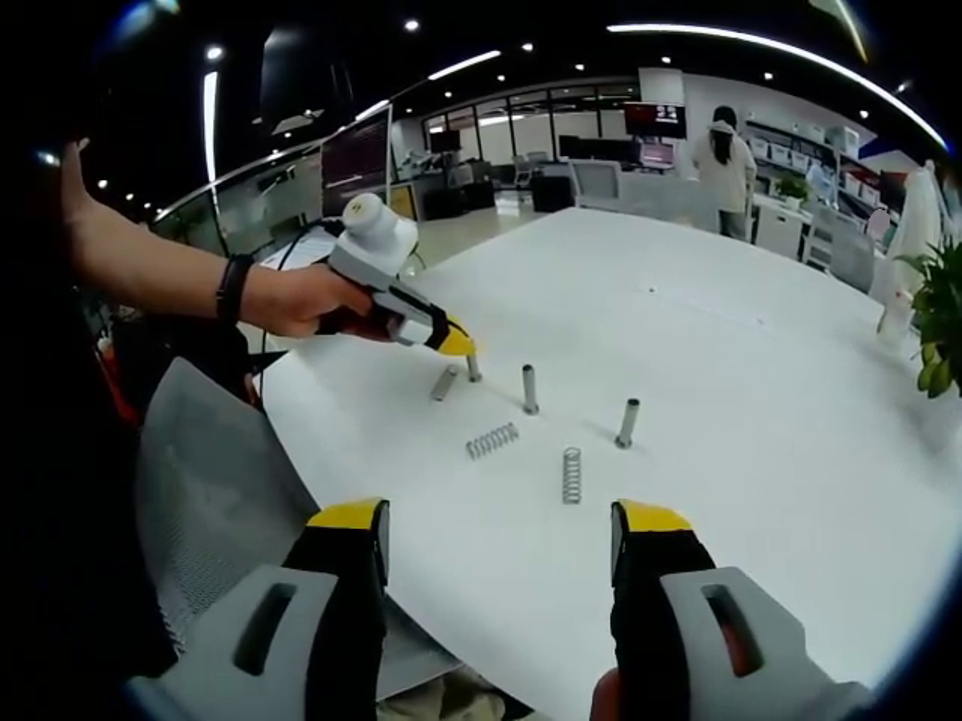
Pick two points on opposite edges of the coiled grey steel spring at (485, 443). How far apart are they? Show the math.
Real span ≈ 5.3 cm
Endpoints: (468, 452), (516, 430)
Apparent span = √((516 − 468)² + (452 − 430)²) = 53 px
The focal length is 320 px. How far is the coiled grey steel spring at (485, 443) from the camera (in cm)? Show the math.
Depth = focal length × real span ÷ apparent span = 320 × 5.3 ÷ 53 = 32.0 cm
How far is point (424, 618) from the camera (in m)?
0.182
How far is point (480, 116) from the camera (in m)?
4.616
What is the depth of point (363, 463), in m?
0.310
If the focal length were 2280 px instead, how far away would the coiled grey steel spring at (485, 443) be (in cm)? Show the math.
Depth = focal length × real span ÷ apparent span = 2280 × 5.3 ÷ 53 = 228.0 cm
